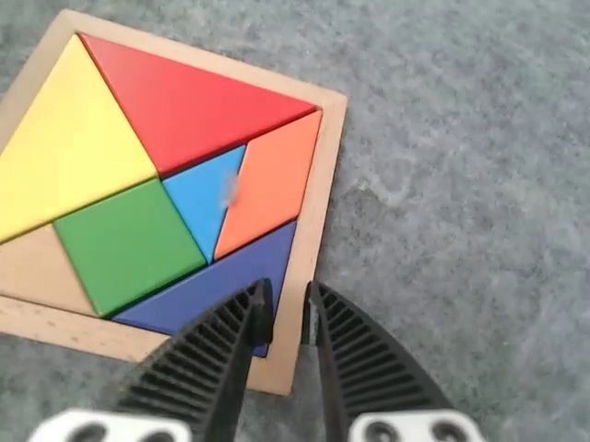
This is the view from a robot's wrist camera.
which farther the tray located at 313,203 or point 277,41: Point 277,41.
